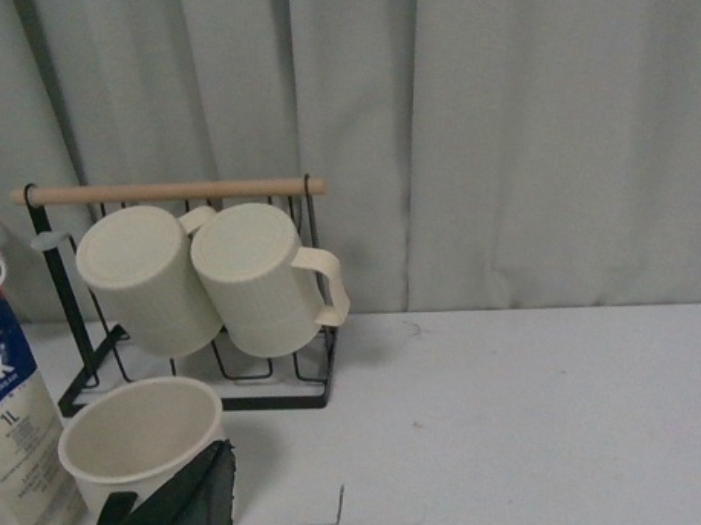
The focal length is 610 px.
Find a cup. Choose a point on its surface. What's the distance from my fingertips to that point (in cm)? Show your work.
Where the fingertips would meet: at (455, 444), depth ≈ 10.0 cm
Cup: at (256, 268), depth ≈ 41.1 cm
Forward = object depth - fingertip depth = 41.1 - 10.0 = 31.1 cm
Right of the fingertips ≈ -11.0 cm
Down from the fingertips ≈ -4.9 cm
Total distance = √(forward² + right² + down²) = √(31.1² + (-11.0)² + (-4.9)²) = 33.3 cm
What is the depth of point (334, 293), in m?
0.443
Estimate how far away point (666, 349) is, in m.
0.569
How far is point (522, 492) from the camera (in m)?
0.427
